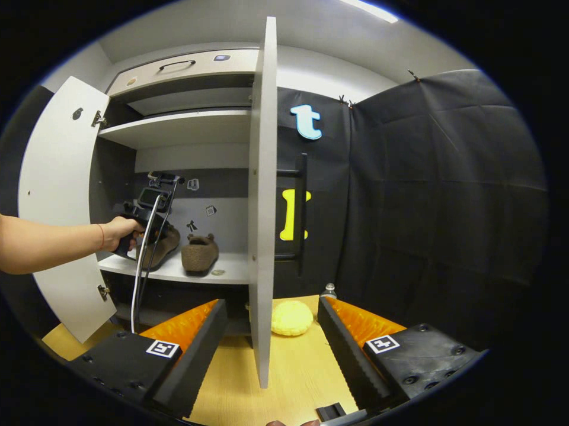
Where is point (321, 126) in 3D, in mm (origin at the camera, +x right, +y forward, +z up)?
(242, 1069, 612)

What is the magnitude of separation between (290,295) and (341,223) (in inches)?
24.10

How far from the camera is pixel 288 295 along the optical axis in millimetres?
1117

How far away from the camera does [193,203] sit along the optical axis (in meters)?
0.648

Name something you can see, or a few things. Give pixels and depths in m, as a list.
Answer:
- tall grey panel [262, 194]: 0.156 m

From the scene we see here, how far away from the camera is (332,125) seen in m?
1.087

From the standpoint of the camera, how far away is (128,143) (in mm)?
455

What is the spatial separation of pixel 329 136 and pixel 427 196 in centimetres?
71.3

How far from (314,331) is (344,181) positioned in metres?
0.944

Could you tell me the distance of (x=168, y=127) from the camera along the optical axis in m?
0.408

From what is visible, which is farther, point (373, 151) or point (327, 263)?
point (327, 263)

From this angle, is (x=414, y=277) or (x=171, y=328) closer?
(x=171, y=328)

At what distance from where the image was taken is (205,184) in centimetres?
64.9

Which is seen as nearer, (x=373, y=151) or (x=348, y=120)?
(x=373, y=151)

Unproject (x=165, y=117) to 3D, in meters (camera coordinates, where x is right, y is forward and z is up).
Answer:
(-0.292, 0.352, 0.279)

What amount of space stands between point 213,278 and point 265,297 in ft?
1.010

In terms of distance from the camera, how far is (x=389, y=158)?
2.758ft

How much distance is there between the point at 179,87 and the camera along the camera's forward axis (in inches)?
14.83
